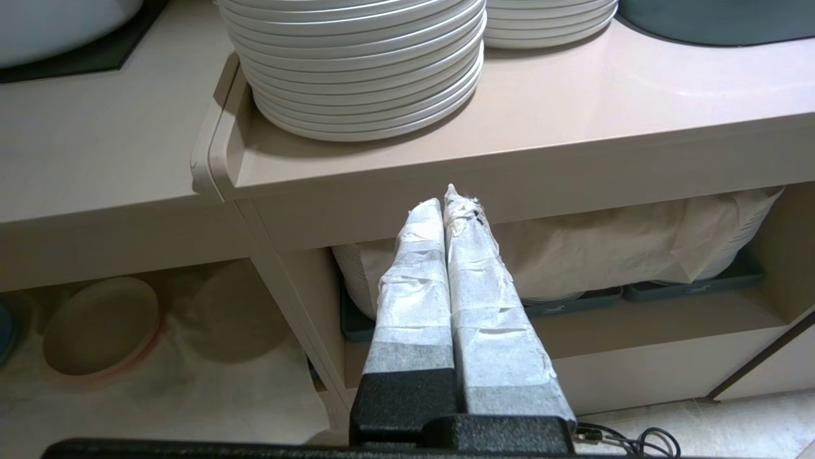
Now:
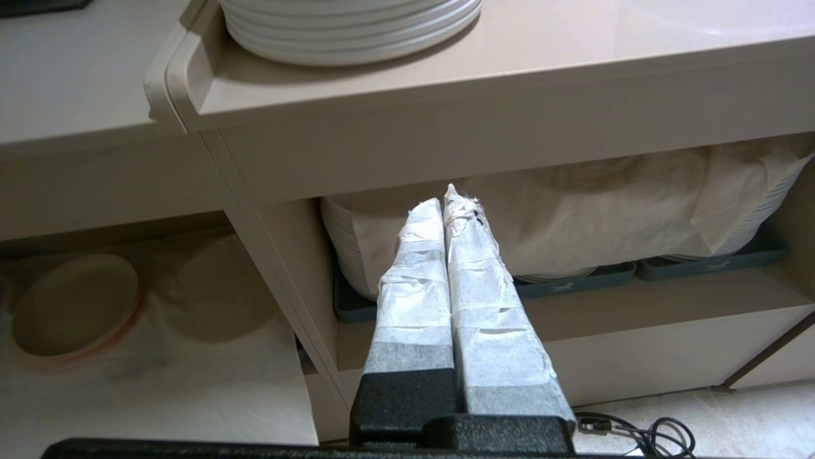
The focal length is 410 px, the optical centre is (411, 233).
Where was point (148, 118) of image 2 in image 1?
[192, 191]
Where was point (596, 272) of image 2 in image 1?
[584, 296]
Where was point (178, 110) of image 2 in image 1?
[218, 185]
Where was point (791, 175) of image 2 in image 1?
[762, 210]
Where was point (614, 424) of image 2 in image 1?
[604, 434]
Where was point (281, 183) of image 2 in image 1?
[302, 236]
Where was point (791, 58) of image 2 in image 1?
[742, 134]
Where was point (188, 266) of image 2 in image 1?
[205, 288]
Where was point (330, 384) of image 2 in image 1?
[338, 401]
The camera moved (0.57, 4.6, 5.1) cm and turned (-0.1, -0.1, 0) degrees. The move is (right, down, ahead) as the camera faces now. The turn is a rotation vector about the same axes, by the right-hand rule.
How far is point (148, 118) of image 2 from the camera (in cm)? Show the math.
In image 1: (192, 191)
Lens distortion: small
Without the rotation = (192, 191) rotated by (0.1, 0.1, 0) degrees = (193, 190)
Shift in y = 190 − 118 = 72 px
Pixels from centre = 190 − 233 = -43 px
Depth = (focal length × move down − pixels from centre × move ahead) ÷ shift = (410 × 4.6 − (-43) × 5.1) ÷ 72 = (1886 − (-219.3)) ÷ 72 = 2105.3 ÷ 72 = 29.2 cm
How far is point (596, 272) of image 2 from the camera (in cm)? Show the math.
In image 1: (584, 296)
Lens distortion: small
Without the rotation = (584, 296) rotated by (0.1, 0.1, 0) degrees = (585, 295)
Shift in y = 295 − 272 = 23 px
Pixels from centre = 295 − 233 = 62 px
Depth = (focal length × move down − pixels from centre × move ahead) ÷ shift = (410 × 4.6 − 62 × 5.1) ÷ 23 = (1886 − 316.2) ÷ 23 = 1569.8 ÷ 23 = 68.3 cm
